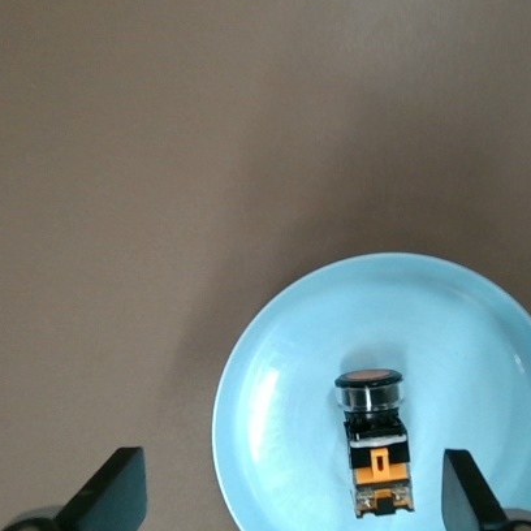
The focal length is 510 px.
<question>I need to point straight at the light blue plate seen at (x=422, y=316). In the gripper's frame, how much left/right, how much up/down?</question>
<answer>0.060 m to the right; 0.037 m up</answer>
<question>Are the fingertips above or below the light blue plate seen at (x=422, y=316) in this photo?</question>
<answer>below</answer>
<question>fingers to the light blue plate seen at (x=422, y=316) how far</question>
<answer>around 0.127 m</answer>
